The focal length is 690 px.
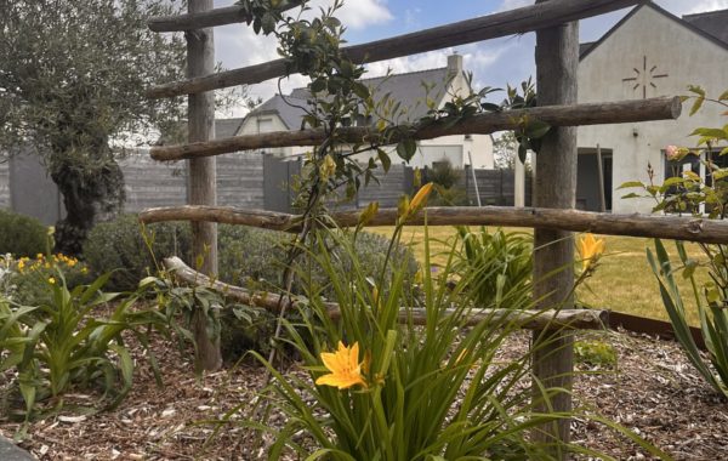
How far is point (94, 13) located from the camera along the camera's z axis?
278 inches

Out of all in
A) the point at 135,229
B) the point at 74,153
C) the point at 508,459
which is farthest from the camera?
the point at 74,153

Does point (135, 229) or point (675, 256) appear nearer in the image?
point (135, 229)

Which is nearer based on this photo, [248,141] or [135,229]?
[248,141]

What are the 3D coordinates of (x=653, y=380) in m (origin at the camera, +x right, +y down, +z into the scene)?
(1.31, 0.68, 3.13)

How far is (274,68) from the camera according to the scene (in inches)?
123

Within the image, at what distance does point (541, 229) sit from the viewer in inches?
89.6

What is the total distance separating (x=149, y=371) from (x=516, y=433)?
7.45 ft

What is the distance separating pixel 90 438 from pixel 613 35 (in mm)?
16054

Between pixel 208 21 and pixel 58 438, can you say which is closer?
pixel 58 438

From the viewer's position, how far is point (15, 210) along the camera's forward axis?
40.2ft

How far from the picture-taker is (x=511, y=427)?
1.69 m

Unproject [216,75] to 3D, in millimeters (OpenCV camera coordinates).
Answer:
(-707, -742, 3314)

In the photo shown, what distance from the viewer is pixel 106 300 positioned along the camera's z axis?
3.05 meters

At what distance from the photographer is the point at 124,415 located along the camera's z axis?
9.19 feet

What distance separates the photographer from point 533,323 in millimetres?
2225

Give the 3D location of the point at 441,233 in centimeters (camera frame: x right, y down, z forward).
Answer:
(156, 6, 1401)

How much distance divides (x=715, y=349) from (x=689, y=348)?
0.44ft

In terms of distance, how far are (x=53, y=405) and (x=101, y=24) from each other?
523 centimetres

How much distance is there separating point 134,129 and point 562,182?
6292 mm

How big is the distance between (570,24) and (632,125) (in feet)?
48.6

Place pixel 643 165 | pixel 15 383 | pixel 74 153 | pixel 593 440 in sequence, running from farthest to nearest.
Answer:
1. pixel 643 165
2. pixel 74 153
3. pixel 15 383
4. pixel 593 440

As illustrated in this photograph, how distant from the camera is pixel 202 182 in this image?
11.8ft
